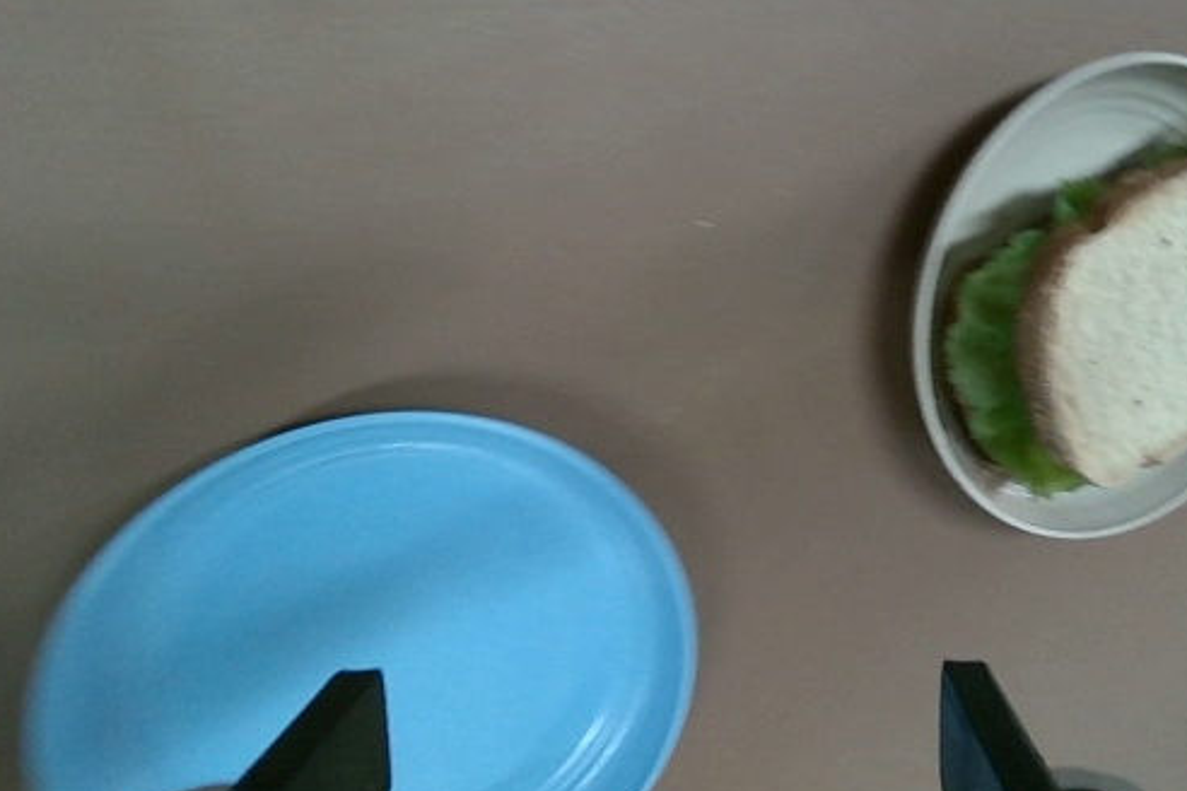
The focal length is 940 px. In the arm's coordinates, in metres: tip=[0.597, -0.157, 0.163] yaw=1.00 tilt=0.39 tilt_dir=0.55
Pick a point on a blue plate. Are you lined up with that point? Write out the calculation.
Blue plate: pixel (457, 553)
Going straight down, the gripper lands at: (524, 399)
Gap right in the image ≈ -0.028 m
Gap up in the image ≈ -0.048 m
Image right, in the arm's axes = (cos(yaw), sin(yaw)) = (cos(1.00), sin(1.00)) = (0.540, 0.841)
Image up, in the arm's axes = (-sin(yaw), cos(yaw)) = (-0.841, 0.540)
Move = gap right * image right + gap up * image up = -0.028 * (0.540, 0.841) + (-0.048) * (-0.841, 0.540) = (0.025, -0.049) m
Goal = tip + move = (0.597, -0.157) + (0.025, -0.049) = (0.622, -0.206) m
Length of the move = sqrt(0.025^2 + (-0.049)^2) = 0.055 m
Lined up (within 0.02 m)? 0.055 >= 0.02, so no
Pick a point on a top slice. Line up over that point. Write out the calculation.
Top slice: pixel (1164, 309)
Going straight down, the gripper lands at: (524, 399)
Gap right in the image ≈ 0.236 m
Gap up in the image ≈ 0.019 m
Image right, in the arm's axes = (cos(yaw), sin(yaw)) = (cos(1.00), sin(1.00)) = (0.540, 0.841)
Image up, in the arm's axes = (-sin(yaw), cos(yaw)) = (-0.841, 0.540)
Move = gap right * image right + gap up * image up = 0.236 * (0.540, 0.841) + 0.019 * (-0.841, 0.540) = (0.111, 0.209) m
Goal = tip + move = (0.597, -0.157) + (0.111, 0.209) = (0.708, 0.052) m
Length of the move = sqrt(0.111^2 + 0.209^2) = 0.237 m
Lined up before the move (within 0.02 m)? 0.237 >= 0.02, so no
